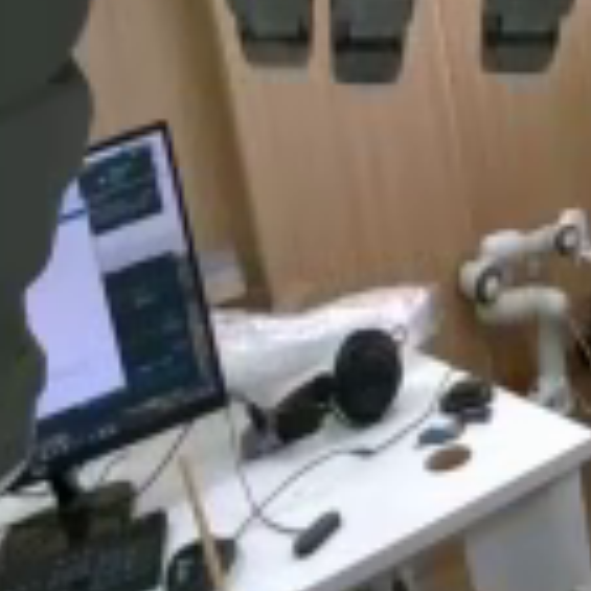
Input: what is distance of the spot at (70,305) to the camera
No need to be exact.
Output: 41 inches
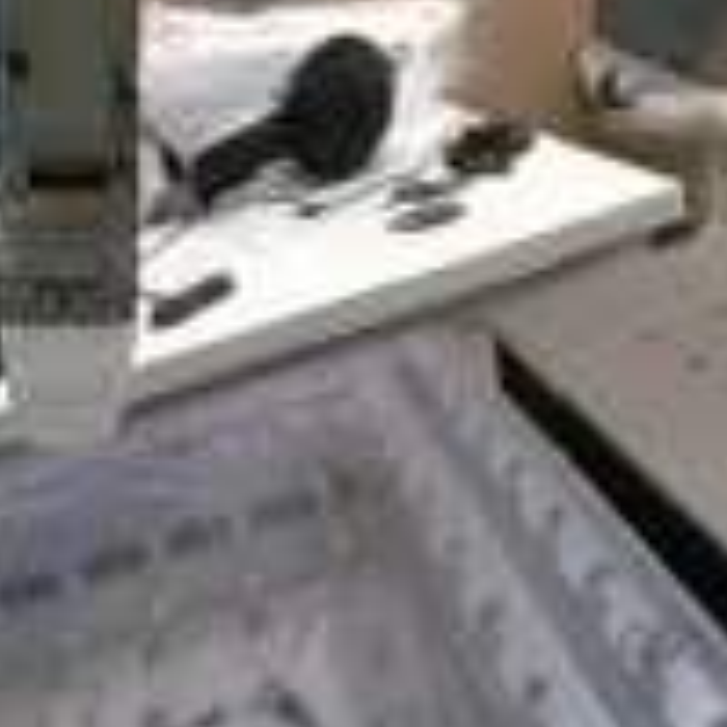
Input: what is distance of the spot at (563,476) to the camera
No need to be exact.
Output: 10 inches
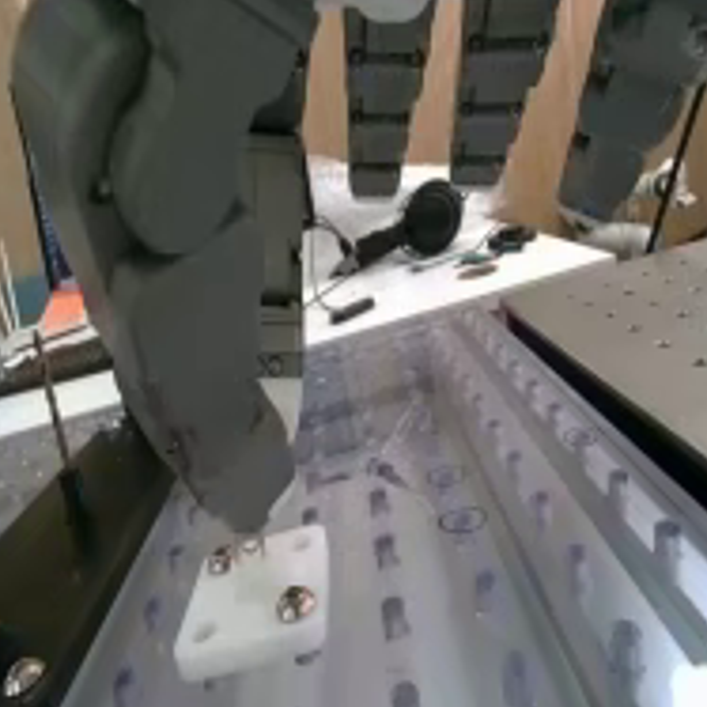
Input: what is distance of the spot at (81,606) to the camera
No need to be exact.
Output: 6 inches
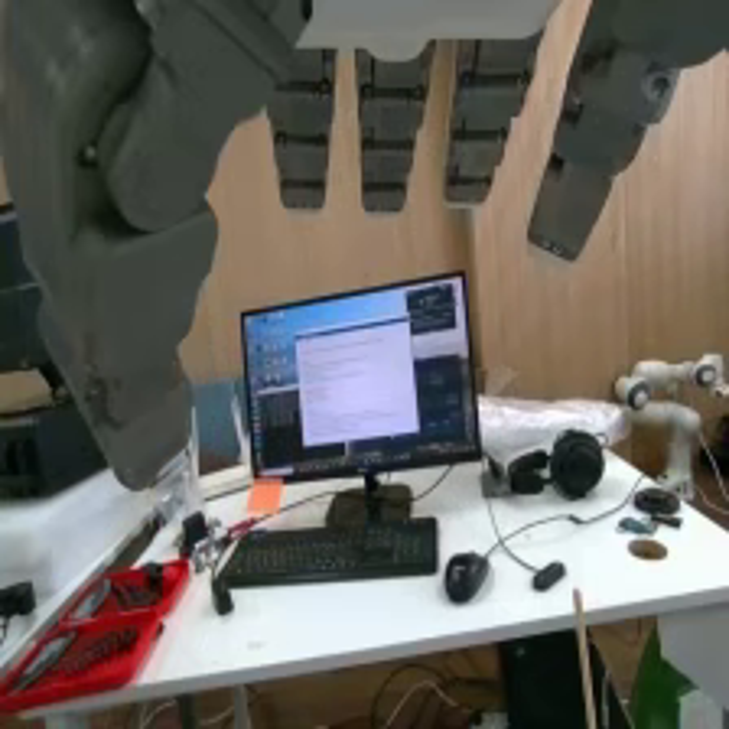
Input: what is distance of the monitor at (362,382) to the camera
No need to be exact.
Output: 41 inches
